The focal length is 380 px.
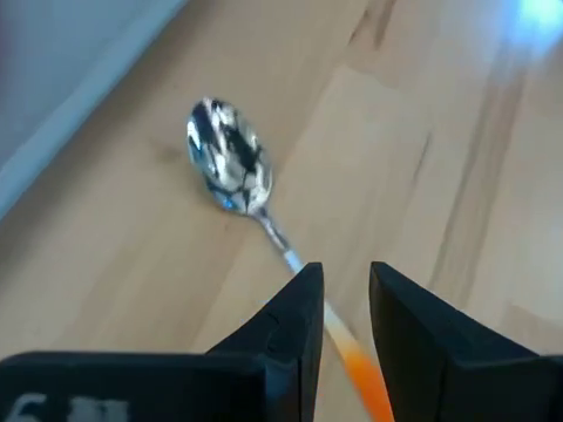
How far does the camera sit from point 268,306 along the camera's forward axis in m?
0.08

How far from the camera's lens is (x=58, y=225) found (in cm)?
16.5

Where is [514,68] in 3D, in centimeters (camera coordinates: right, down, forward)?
(16.7, -10.2, 26.0)

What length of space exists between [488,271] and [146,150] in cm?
19.0

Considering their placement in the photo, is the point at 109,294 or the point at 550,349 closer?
the point at 109,294

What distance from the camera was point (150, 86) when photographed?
19.4cm

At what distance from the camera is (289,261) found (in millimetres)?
180

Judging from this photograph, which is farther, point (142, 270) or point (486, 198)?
point (486, 198)

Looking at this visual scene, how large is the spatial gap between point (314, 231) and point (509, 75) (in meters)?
0.19

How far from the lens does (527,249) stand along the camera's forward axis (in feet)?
0.70

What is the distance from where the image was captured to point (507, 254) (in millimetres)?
209

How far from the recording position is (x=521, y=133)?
24.1cm

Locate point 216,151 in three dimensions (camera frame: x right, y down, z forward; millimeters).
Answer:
(-28, -26, 170)

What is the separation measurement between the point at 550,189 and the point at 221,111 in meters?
0.21

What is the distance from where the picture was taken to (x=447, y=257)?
20.0cm

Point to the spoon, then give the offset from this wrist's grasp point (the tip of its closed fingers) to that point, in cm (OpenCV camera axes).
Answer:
(237, 176), offset (-3.8, -3.6, 6.8)

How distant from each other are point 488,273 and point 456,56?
0.15 meters

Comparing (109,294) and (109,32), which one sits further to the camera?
(109,32)
